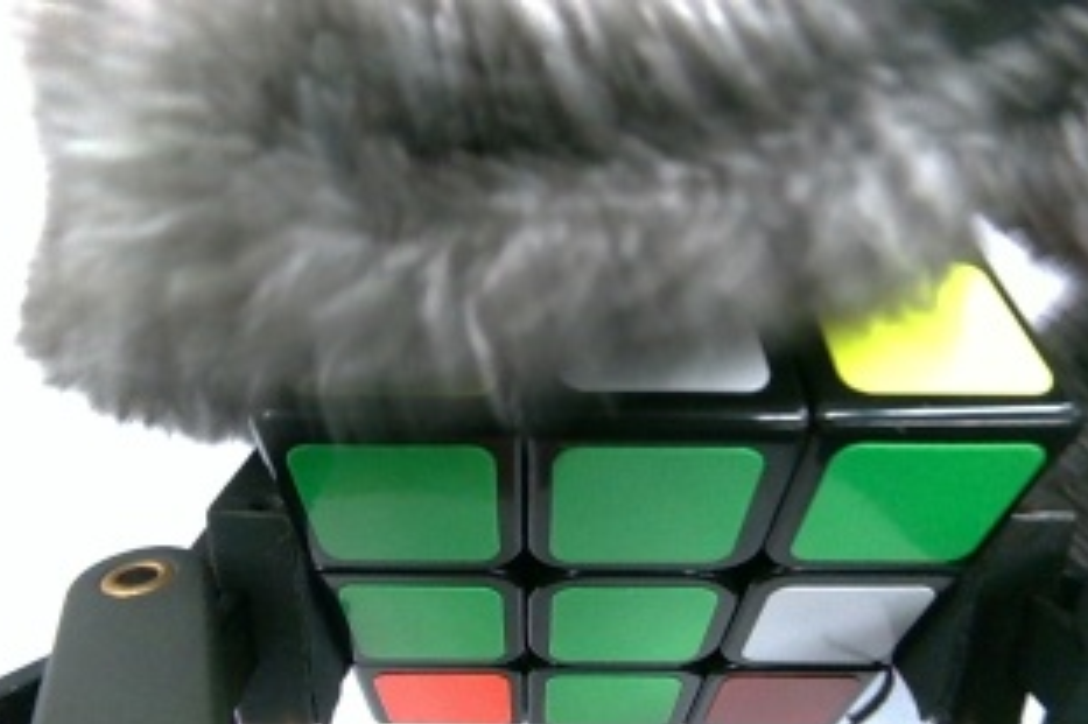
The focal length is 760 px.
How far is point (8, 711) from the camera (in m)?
0.067
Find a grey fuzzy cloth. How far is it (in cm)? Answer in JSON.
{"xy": [390, 194], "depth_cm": 6.2}
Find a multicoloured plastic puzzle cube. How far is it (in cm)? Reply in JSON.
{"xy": [666, 564], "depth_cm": 7.5}
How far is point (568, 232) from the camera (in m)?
0.062
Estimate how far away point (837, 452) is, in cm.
6.3
